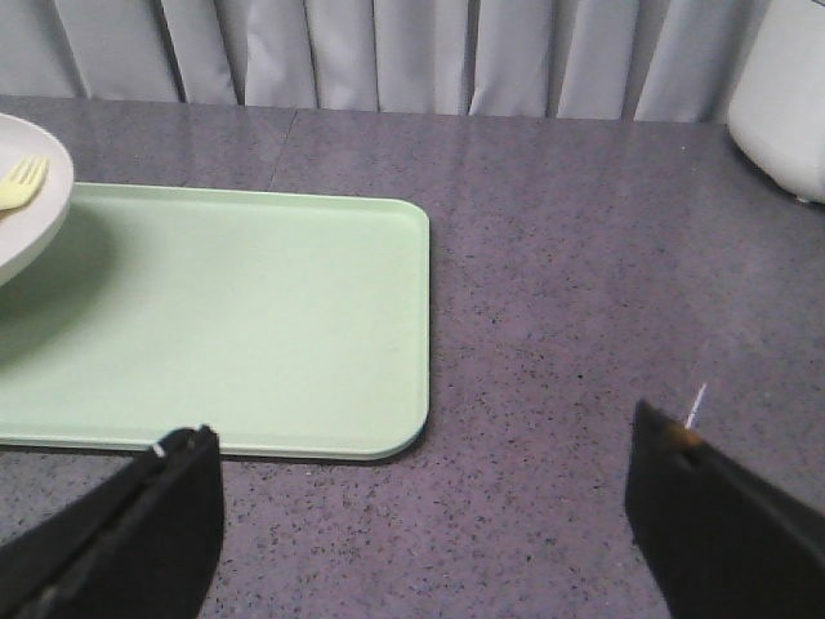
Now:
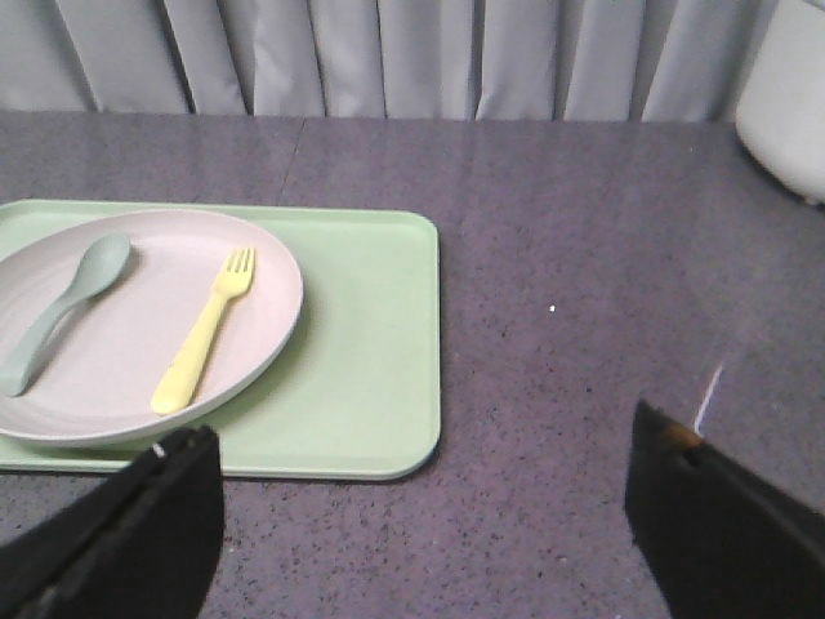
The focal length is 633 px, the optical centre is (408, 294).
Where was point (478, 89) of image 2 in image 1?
[472, 85]
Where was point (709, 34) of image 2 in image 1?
[702, 34]
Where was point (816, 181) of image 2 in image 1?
[808, 178]
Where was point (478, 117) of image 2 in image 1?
[472, 113]
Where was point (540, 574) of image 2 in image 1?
[529, 558]
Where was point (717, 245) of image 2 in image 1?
[709, 240]
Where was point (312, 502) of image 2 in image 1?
[293, 482]
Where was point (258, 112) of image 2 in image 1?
[249, 103]
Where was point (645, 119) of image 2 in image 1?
[637, 118]
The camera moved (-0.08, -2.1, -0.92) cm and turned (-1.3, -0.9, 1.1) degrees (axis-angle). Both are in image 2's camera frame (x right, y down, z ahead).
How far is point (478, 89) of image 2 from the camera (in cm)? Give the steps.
Match in image 1: (472, 85)
Lens distortion: small
With the camera's turn undone = (472, 85) rotated by (1.3, 0.9, -1.1) degrees = (478, 67)
Shift in y = 67 - 89 = -22 px
Pixels from centre = 67 - 294 = -227 px
Depth = (focal length · move down - pixels from centre · move ahead) / shift = (633 · (-2.1) - (-227) · (-0.92)) / (-22) = (-1329.3 - 208.84) / (-22) = -1538.14 / (-22) = 69.9 cm
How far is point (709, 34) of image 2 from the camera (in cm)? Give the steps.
Match in image 1: (702, 34)
Lens distortion: small
With the camera's turn undone = (702, 34) rotated by (1.3, 0.9, -1.1) degrees = (712, 9)
Shift in y = 9 - 34 = -25 px
Pixels from centre = 9 - 294 = -285 px
Depth = (focal length · move down - pixels from centre · move ahead) / shift = (633 · (-2.1) - (-285) · (-0.92)) / (-25) = (-1329.3 - 262.2) / (-25) = -1591.5 / (-25) = 63.7 cm
